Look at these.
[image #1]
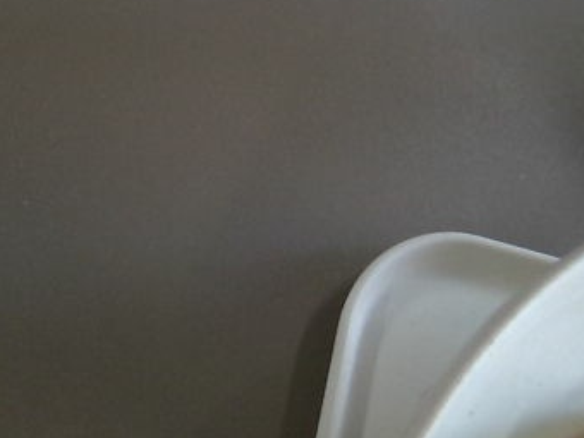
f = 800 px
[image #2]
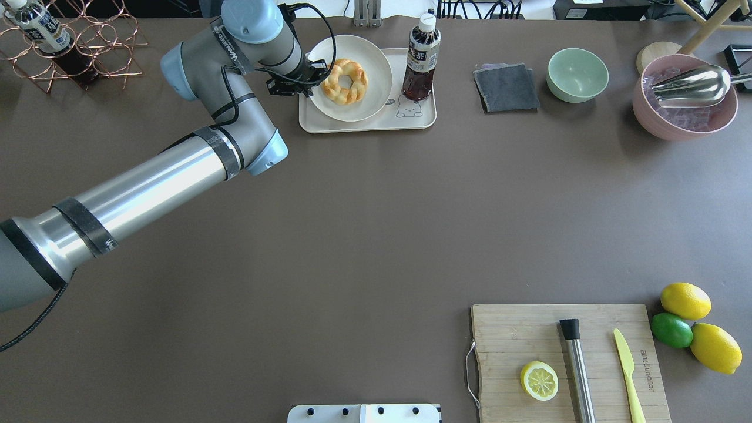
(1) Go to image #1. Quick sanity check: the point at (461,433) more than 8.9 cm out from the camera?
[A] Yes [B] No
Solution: [A] Yes
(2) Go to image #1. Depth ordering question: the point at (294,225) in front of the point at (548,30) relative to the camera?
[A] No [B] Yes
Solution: [B] Yes
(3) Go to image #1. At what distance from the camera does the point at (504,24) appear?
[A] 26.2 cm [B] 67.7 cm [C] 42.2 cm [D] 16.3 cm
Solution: [A] 26.2 cm
